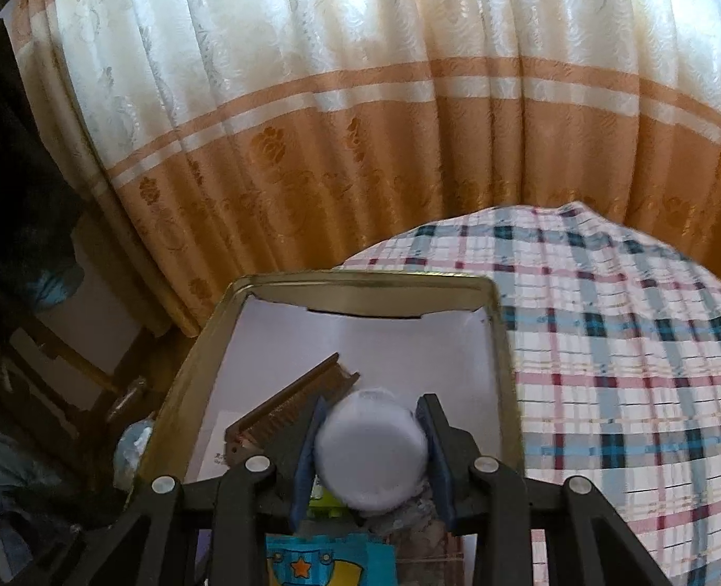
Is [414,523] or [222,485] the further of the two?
[414,523]

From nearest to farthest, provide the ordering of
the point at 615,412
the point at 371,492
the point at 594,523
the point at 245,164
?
the point at 594,523 < the point at 371,492 < the point at 615,412 < the point at 245,164

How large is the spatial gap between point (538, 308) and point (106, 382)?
3.155ft

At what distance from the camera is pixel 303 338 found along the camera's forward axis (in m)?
0.237

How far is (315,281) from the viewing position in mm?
242

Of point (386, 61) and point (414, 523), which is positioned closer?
point (414, 523)

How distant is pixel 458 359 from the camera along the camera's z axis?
20.7cm

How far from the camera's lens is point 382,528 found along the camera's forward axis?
0.108 m

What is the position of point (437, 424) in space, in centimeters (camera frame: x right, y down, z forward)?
(2.4, 4.0, 9.1)

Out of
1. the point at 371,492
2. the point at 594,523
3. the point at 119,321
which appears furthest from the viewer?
the point at 119,321

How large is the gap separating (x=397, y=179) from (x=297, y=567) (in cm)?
57.8

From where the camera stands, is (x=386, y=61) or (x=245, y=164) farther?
(x=245, y=164)

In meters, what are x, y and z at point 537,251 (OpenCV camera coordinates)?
(0.168, -0.043, 0.273)

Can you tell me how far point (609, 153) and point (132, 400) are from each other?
1199 mm

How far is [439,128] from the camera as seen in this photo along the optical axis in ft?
1.484

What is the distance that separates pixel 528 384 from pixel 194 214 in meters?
0.835

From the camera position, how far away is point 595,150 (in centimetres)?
35.3

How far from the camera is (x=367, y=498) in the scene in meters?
0.081

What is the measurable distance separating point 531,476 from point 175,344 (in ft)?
4.326

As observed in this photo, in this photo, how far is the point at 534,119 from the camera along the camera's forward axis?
0.366 metres

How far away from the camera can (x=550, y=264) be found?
0.259m

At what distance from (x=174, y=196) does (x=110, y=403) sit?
2.064 ft

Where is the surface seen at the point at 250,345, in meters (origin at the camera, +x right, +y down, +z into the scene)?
(-0.083, 0.038, 0.232)
